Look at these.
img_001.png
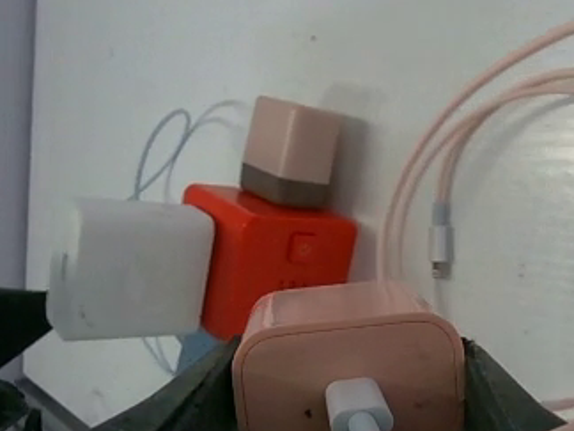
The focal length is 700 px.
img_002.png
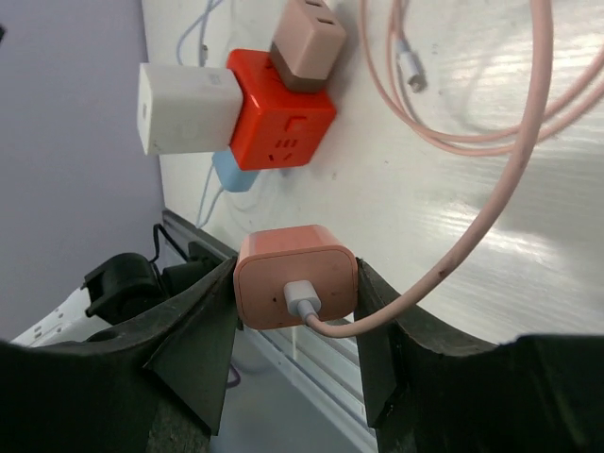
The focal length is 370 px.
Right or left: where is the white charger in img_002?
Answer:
left
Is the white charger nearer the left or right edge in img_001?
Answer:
left
